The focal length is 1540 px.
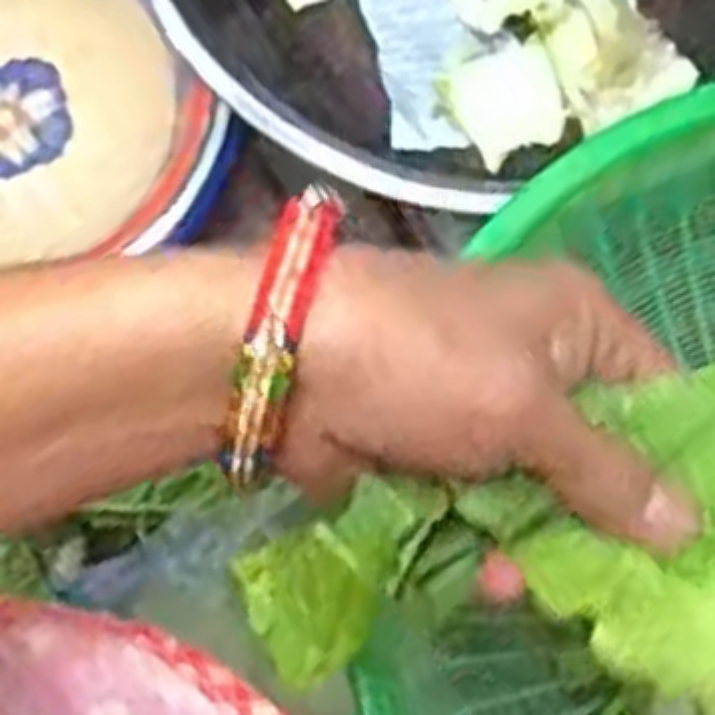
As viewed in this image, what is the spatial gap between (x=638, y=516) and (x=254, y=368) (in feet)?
0.306

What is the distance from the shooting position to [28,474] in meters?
0.346

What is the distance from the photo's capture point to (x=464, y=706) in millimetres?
533

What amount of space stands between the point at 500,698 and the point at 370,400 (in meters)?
0.253

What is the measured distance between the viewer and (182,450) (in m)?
0.349

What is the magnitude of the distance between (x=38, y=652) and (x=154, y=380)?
0.132 meters

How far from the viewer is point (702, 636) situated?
34.2 cm

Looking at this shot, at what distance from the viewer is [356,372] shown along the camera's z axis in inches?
12.78

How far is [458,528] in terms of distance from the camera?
36.2 centimetres

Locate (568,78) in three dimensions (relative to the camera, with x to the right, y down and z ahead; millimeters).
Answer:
(88, -117, 638)

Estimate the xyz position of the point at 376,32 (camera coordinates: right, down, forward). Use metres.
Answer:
(0.008, -0.141, 0.664)

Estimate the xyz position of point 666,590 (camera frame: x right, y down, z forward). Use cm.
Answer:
(7.0, 5.2, 34.6)

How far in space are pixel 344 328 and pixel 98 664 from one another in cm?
15.0

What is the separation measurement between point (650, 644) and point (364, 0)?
395 millimetres

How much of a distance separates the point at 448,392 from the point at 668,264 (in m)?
0.298

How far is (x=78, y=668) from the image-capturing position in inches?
16.78

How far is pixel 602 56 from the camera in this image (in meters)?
0.635

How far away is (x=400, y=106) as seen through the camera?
65.8 cm
